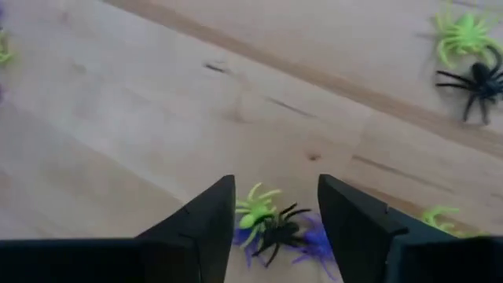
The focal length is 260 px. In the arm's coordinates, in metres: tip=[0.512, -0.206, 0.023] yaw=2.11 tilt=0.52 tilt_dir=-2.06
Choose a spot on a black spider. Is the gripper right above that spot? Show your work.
Black spider: pixel (484, 86)
Spot straight below the gripper: (289, 180)
Error right in the image ~ 0.088 m
Error up in the image ~ 0.044 m
Image right, in the arm's axes = (cos(yaw), sin(yaw)) = (cos(2.11), sin(2.11)) = (-0.513, 0.858)
Image up, in the arm's axes = (-sin(yaw), cos(yaw)) = (-0.858, -0.513)
Move = error right * image right + error up * image up = 0.088 * (-0.513, 0.858) + 0.044 * (-0.858, -0.513) = (-0.083, 0.053) m
New position = tip + move = (0.512, -0.206) + (-0.083, 0.053) = (0.429, -0.153) m
Distance to move = sqrt((-0.083)**2 + 0.053**2) = 0.098 m
Lined up (within 0.02 m)? 0.098 >= 0.02, so no
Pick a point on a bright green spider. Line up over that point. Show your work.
Bright green spider: pixel (465, 39)
Spot straight below the gripper: (289, 180)
Error right in the image ~ 0.082 m
Error up in the image ~ 0.066 m
Image right, in the arm's axes = (cos(yaw), sin(yaw)) = (cos(2.11), sin(2.11)) = (-0.513, 0.858)
Image up, in the arm's axes = (-sin(yaw), cos(yaw)) = (-0.858, -0.513)
Move = error right * image right + error up * image up = 0.082 * (-0.513, 0.858) + 0.066 * (-0.858, -0.513) = (-0.099, 0.036) m
New position = tip + move = (0.512, -0.206) + (-0.099, 0.036) = (0.413, -0.170) m
Distance to move = sqrt((-0.099)**2 + 0.036**2) = 0.105 m
Lined up before the move (within 0.02 m)? 0.105 >= 0.02, so no
